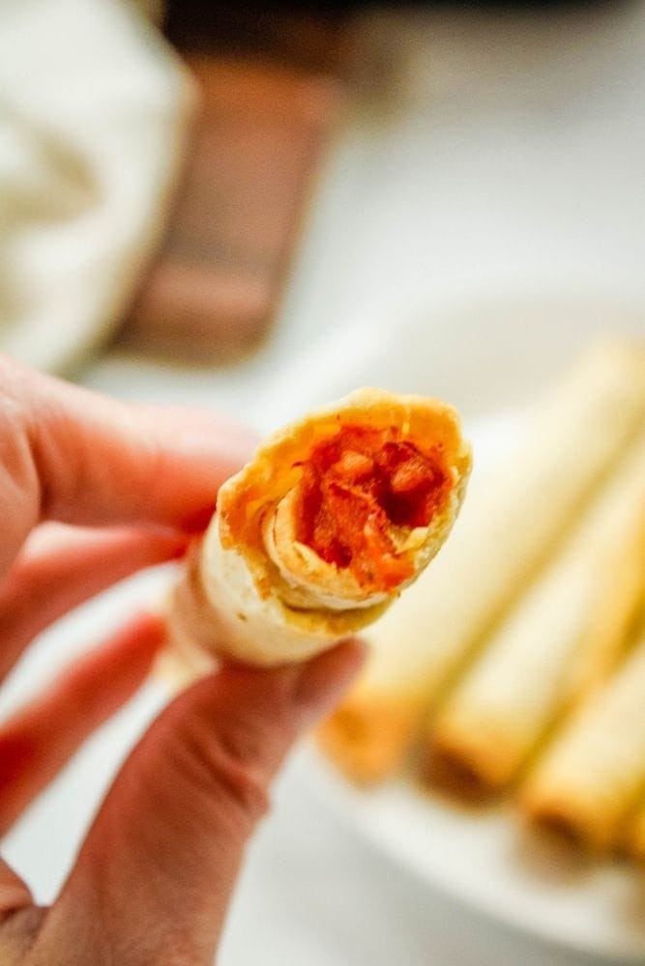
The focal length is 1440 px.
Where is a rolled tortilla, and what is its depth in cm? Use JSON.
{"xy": [322, 528], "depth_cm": 21.3}
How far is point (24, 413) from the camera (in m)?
0.28
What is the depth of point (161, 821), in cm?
26.8
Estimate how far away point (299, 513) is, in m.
0.21
